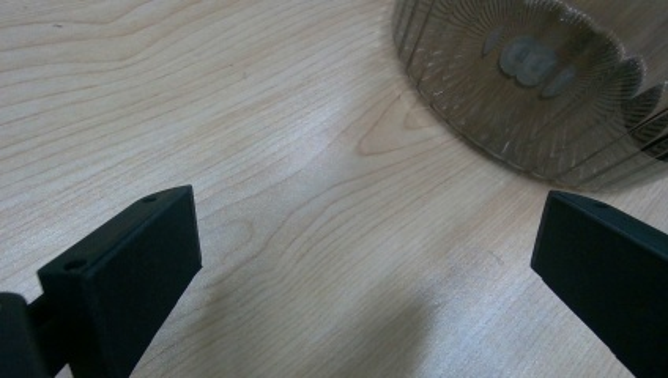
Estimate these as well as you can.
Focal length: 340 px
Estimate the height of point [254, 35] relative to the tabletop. Relative to the tabletop, the height of point [254, 35] is 0.000 metres.
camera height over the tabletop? The lens's height over the tabletop is 0.113 metres.
